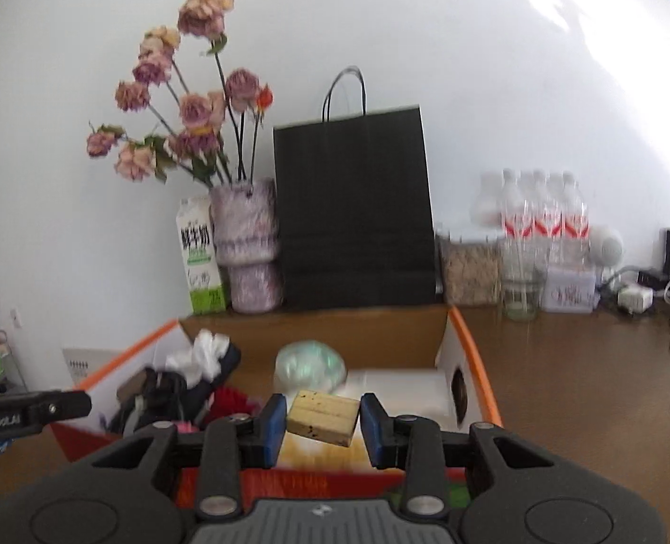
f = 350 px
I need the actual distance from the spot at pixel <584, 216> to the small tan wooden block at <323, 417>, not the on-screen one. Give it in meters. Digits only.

0.640

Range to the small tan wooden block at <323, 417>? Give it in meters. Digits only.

0.125

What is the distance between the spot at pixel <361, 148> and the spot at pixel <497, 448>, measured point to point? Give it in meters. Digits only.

0.530

